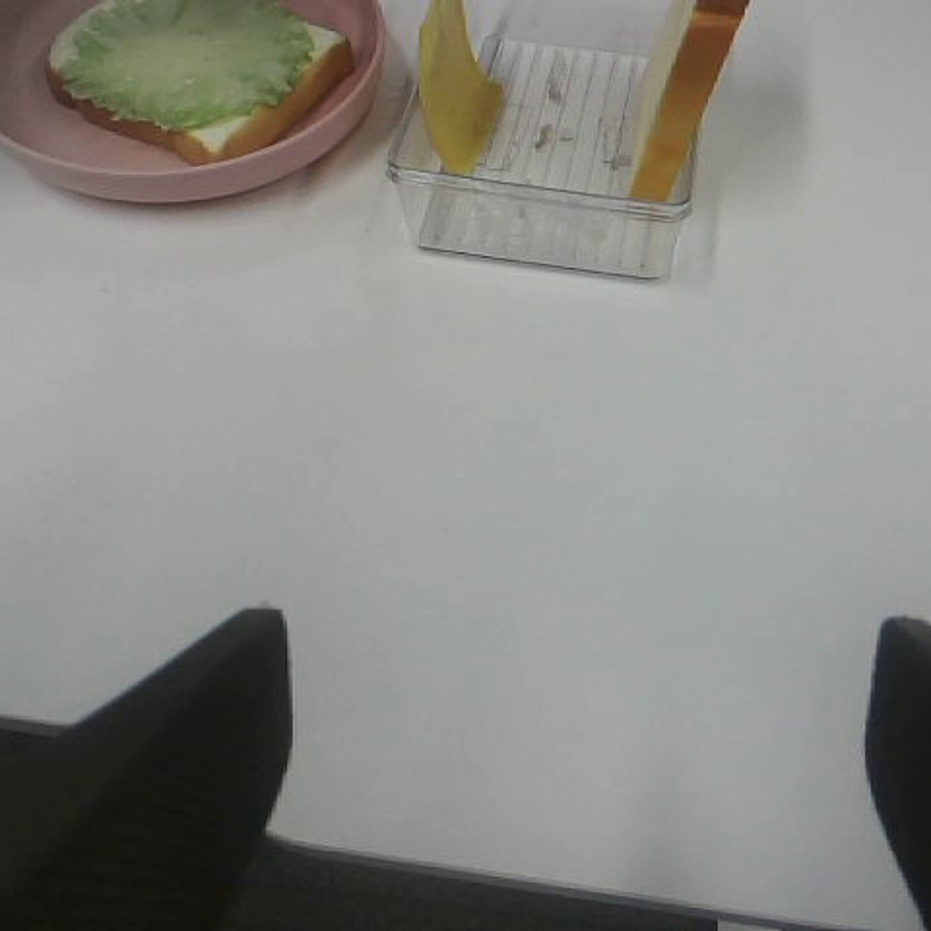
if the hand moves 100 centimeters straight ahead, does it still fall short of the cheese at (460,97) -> no
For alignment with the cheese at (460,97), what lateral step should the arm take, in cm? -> left by 5.4 centimeters
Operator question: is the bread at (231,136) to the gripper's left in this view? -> yes
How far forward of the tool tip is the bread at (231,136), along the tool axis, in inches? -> 14.7 inches
